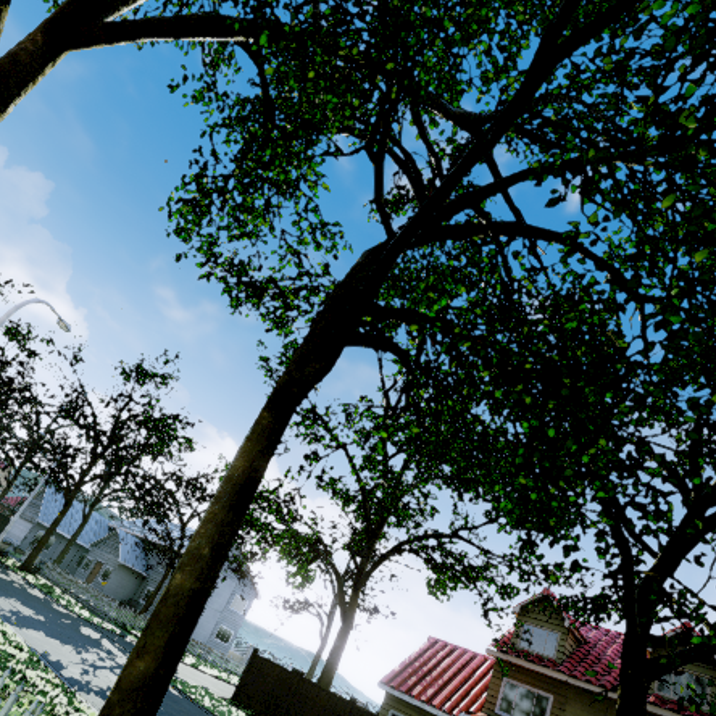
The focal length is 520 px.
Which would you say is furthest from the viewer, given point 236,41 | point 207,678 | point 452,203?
point 207,678

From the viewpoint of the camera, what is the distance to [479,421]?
15823mm

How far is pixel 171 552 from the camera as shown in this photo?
35026mm

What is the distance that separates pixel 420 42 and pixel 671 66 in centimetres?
478

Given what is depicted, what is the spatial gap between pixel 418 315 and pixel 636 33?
5.27m

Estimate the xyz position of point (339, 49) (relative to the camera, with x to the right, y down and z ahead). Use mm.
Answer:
(-489, -6546, 11720)

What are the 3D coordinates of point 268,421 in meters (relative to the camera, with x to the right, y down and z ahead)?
(-1.70, 1.22, 9.37)

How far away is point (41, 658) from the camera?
11184mm

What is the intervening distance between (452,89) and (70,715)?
22.0m

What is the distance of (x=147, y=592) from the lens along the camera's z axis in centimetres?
4261

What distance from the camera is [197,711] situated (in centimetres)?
1493

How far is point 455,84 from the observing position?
2002 cm

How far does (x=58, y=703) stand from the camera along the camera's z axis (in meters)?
8.42

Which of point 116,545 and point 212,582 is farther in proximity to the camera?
point 116,545

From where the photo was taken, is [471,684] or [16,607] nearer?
[16,607]

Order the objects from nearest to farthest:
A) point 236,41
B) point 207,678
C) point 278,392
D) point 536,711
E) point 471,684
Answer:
point 278,392 → point 236,41 → point 536,711 → point 471,684 → point 207,678

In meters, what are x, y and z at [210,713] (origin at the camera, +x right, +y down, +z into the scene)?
(-4.97, 11.91, 15.86)

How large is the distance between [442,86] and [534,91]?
567 inches

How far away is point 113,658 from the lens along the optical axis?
651 inches

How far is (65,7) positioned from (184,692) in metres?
21.1

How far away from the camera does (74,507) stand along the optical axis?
1950 inches

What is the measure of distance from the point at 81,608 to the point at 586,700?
24544mm

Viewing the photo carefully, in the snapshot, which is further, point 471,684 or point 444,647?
point 444,647
